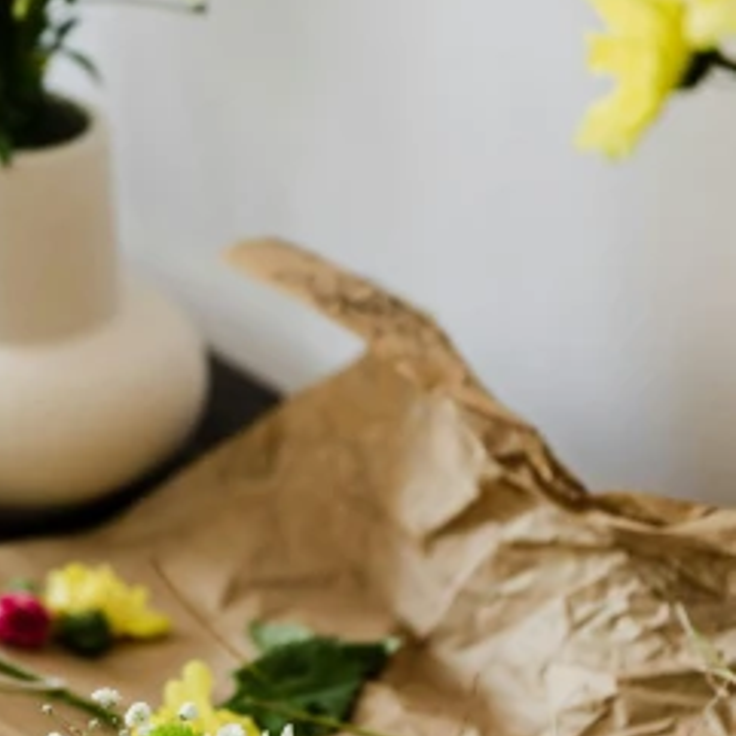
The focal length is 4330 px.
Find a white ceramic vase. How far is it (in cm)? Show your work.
Position in the image: (13, 340)
Endpoints: (13, 160), (13, 508)
Span in the image = 508 − 160 = 348 px
Actual span ≈ 12.3 cm
Depth = focal length × actual span / span in the image = 4330 × 12.3 / 348 = 153.0 cm
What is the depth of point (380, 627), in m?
1.449
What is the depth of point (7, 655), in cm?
145.2
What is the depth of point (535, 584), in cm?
141.1
